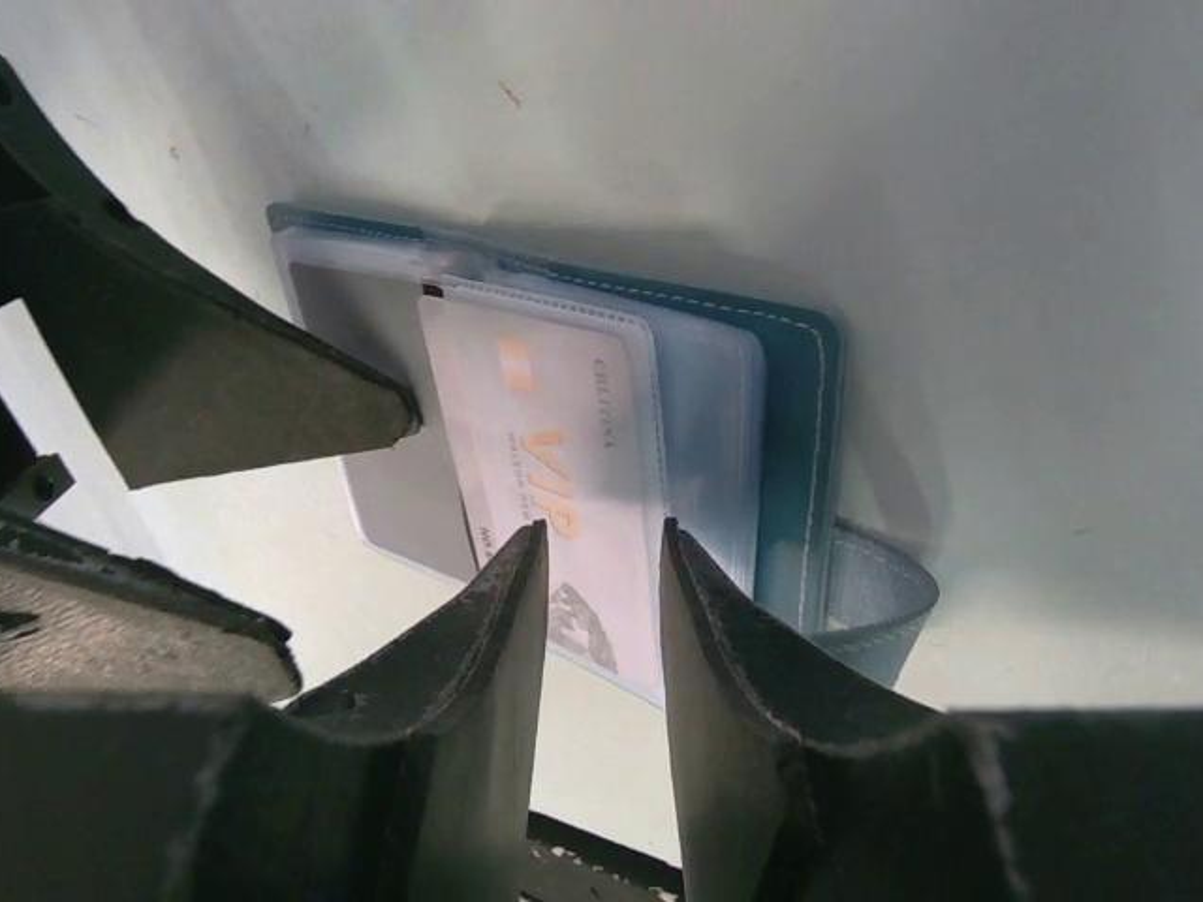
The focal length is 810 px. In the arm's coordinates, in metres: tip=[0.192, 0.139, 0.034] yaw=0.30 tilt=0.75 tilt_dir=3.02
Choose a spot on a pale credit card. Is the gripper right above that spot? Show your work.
Pale credit card: pixel (555, 461)
Where the gripper would land: (619, 528)
Offset right in the picture ≈ -0.015 m
Offset up in the picture ≈ 0.010 m
Picture right, in the arm's axes = (cos(yaw), sin(yaw)) = (cos(0.30), sin(0.30)) = (0.955, 0.296)
Picture up, in the arm's axes = (-sin(yaw), cos(yaw)) = (-0.296, 0.955)
Move = offset right × picture right + offset up × picture up = -0.015 × (0.955, 0.296) + 0.010 × (-0.296, 0.955) = (-0.017, 0.005) m
Target = tip + move = (0.192, 0.139) + (-0.017, 0.005) = (0.175, 0.144) m
Length of the move = √((-0.017)² + 0.005²) = 0.018 m
Lined up (within 0.02 m)? 0.018 < 0.02, so yes
